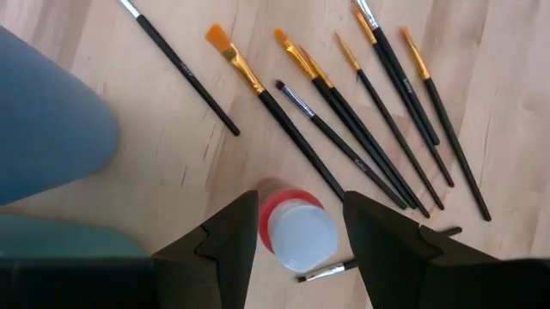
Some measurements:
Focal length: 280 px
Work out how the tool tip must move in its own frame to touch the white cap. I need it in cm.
left: 0.1 cm, down: 0.6 cm and back: 0.4 cm
